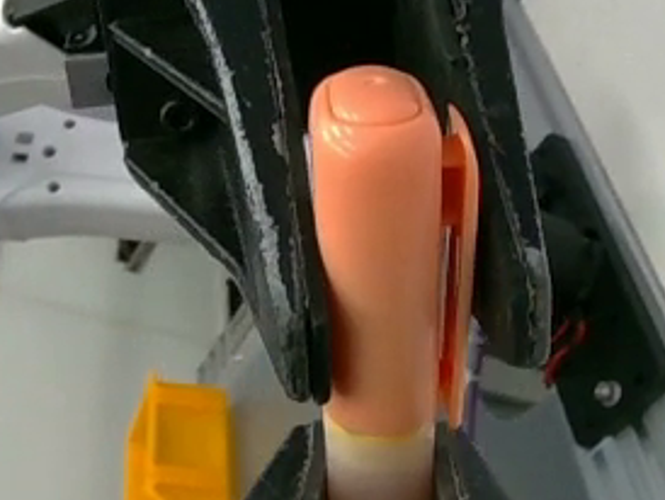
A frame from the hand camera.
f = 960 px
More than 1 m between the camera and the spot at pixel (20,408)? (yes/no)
Yes.
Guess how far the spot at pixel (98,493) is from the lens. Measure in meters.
~2.298 m.
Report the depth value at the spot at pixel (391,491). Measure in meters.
~0.123 m.
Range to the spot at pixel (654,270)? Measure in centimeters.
~50.3 cm.
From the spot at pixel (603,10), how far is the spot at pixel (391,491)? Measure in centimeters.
~54.4 cm.
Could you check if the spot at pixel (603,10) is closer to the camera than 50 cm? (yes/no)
No.
